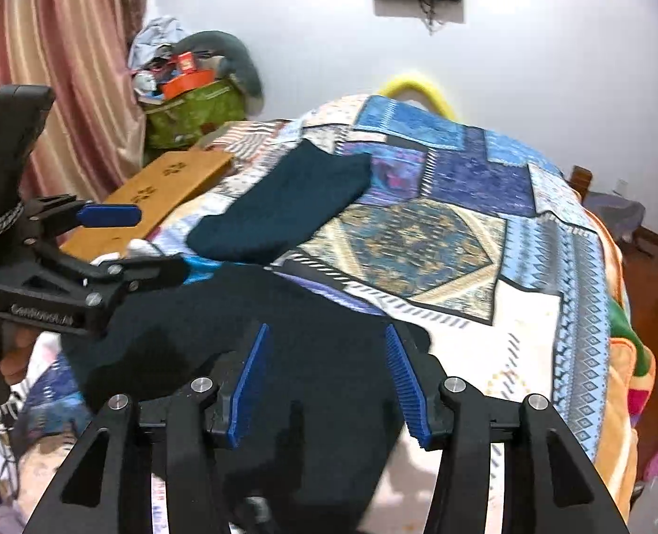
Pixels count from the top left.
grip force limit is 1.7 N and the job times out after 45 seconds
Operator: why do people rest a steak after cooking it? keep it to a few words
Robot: to keep it juicy
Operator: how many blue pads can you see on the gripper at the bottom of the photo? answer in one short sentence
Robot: there are two blue pads on it.
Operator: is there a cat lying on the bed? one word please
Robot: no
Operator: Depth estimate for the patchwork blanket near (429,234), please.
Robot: 35.5 cm
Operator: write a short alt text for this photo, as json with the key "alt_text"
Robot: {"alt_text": "black robot grippers over dark cloth on a bed with a colorful patchwork cover"}
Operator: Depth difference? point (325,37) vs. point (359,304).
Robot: 85.7 cm
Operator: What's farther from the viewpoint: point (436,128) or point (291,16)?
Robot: point (291,16)
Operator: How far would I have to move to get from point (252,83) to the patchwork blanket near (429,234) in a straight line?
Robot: 156.4 cm
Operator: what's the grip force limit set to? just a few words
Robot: 1.7 N
